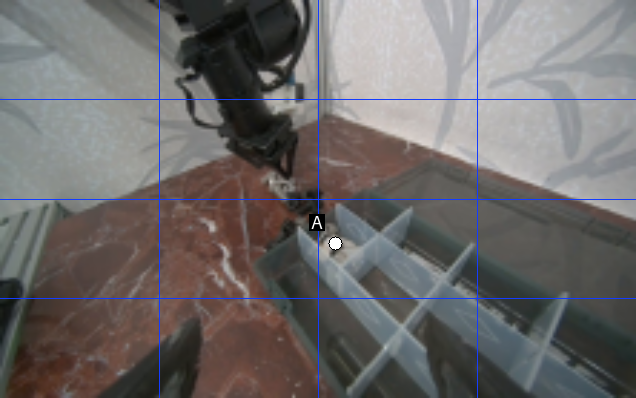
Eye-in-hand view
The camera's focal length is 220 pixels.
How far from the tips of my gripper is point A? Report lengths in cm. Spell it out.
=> Nineteen centimetres
